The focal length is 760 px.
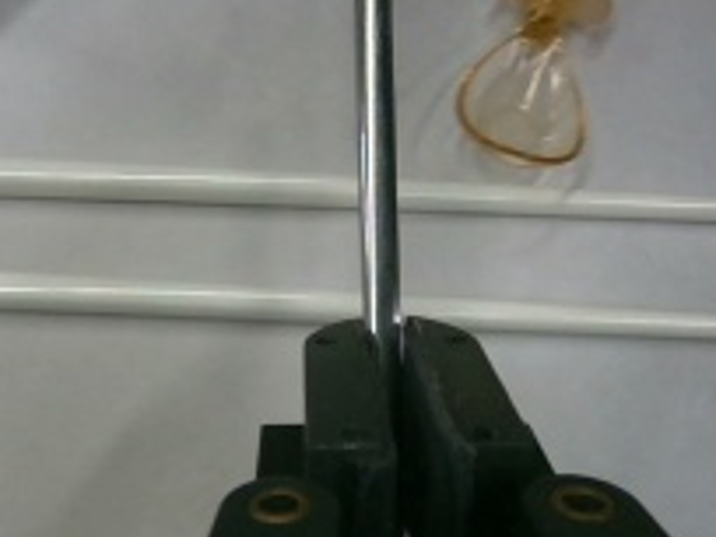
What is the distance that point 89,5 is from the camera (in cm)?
17.8

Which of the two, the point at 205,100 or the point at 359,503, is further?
the point at 205,100

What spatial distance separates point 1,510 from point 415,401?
84mm

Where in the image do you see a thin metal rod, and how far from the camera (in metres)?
[377, 121], 0.103 metres

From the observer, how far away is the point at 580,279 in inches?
6.16

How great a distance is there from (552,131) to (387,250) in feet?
0.28

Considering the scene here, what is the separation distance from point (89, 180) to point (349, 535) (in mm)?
109

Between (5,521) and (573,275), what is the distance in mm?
117

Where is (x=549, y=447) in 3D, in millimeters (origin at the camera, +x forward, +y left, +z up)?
(141, -35, -33)

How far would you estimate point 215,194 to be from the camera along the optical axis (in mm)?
158

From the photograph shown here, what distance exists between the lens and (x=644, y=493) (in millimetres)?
139

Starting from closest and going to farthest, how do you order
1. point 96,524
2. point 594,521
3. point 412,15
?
point 594,521 < point 96,524 < point 412,15

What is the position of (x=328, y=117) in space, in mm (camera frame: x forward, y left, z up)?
(169, 7, 33)

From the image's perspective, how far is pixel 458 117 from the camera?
17.1cm

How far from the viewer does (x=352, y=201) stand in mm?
159

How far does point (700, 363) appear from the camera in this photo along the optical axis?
0.494 feet

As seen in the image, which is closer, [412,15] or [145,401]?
[145,401]

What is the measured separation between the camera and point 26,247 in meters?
0.15
